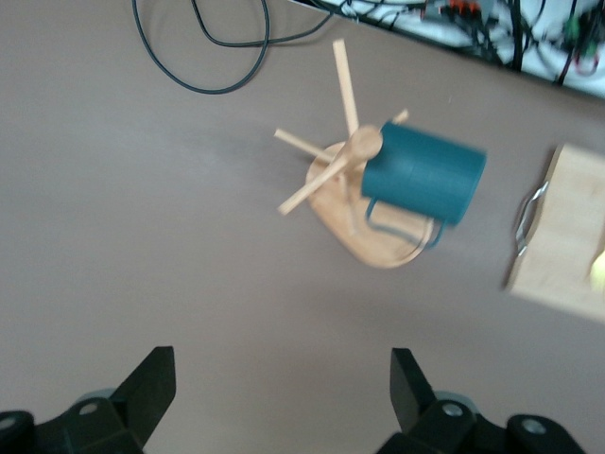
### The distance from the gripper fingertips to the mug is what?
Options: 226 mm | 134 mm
226 mm

